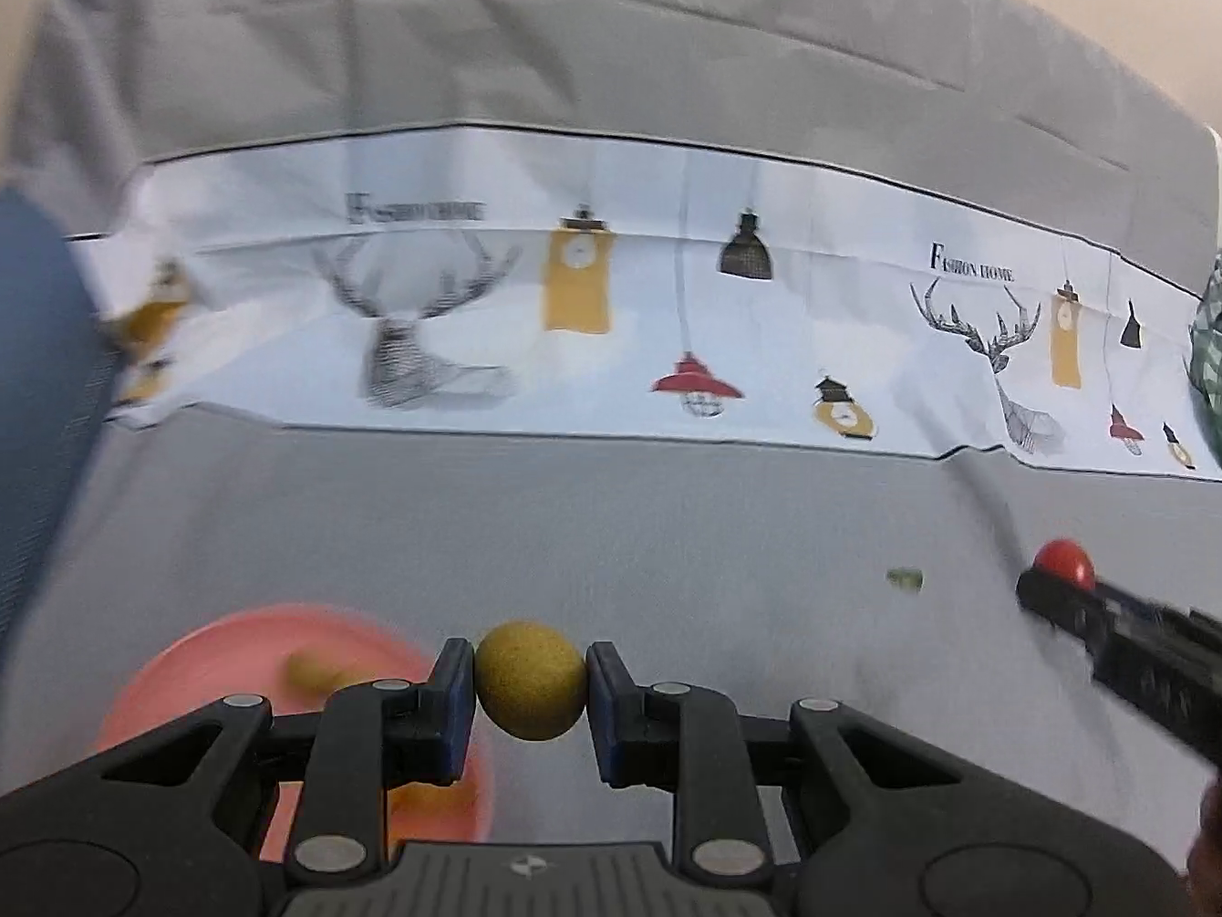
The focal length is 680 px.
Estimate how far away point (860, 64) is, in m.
0.52
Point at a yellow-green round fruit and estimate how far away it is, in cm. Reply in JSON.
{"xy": [529, 666], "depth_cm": 13.1}
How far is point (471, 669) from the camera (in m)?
0.14
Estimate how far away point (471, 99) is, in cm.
49.6
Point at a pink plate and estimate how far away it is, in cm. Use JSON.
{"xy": [240, 654], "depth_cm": 33.9}
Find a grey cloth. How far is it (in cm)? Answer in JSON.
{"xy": [240, 12], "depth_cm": 41.7}
